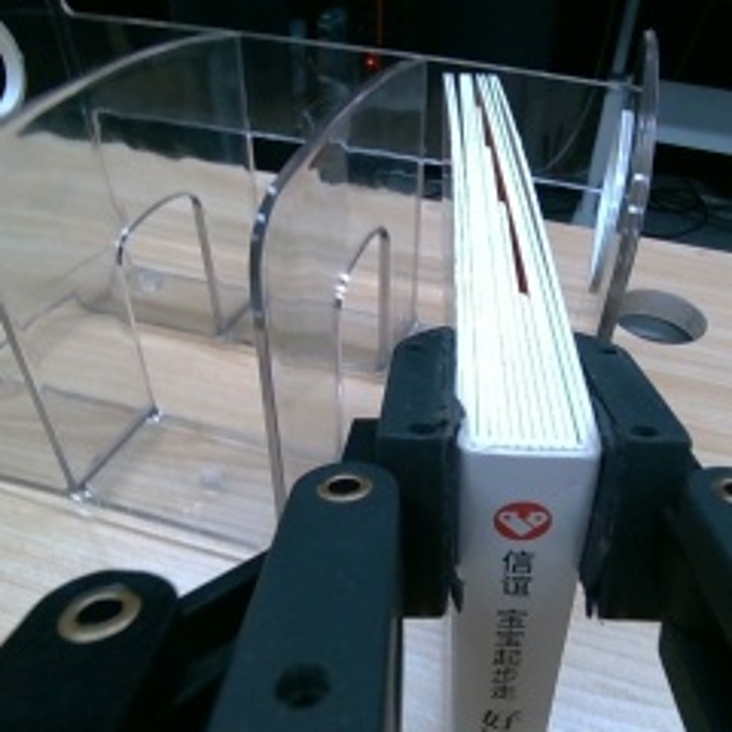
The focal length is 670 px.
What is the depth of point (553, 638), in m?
0.091
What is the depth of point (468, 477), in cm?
7.7
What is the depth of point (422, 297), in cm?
34.3
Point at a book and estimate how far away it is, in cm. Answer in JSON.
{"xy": [529, 434], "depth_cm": 7.7}
